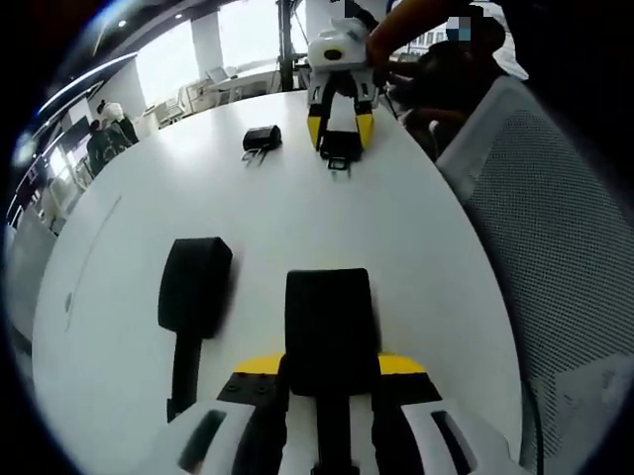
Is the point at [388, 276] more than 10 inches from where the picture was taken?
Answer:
no
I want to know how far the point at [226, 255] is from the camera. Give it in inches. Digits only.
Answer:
5.9
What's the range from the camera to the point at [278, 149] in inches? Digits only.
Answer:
10.2
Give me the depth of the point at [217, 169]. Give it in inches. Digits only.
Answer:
9.5
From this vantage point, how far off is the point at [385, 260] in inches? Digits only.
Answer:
6.4
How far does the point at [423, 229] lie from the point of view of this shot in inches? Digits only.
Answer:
7.1
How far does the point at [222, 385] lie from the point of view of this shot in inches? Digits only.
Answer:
4.2
